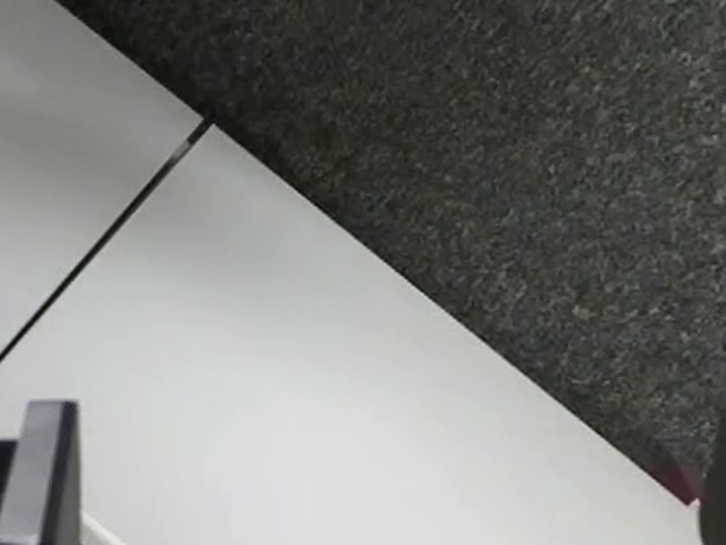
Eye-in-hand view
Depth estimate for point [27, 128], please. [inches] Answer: 30.1 in
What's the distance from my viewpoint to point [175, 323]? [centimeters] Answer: 67.2 cm
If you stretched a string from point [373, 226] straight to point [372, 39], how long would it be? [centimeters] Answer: 18.9 cm
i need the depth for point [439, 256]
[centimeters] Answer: 128.6 cm
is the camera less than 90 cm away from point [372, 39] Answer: no
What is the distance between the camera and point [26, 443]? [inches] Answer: 5.4 in
